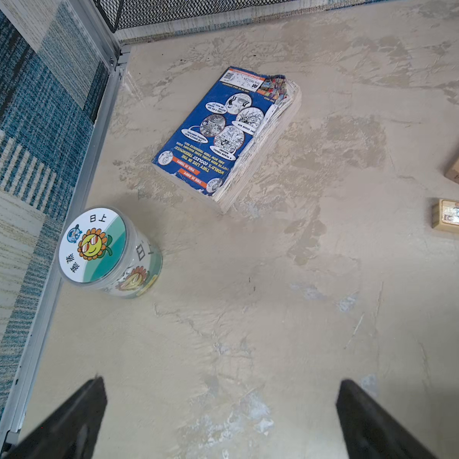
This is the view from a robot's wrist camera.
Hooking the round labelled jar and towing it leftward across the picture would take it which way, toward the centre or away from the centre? away from the centre
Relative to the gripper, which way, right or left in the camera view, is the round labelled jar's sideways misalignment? left
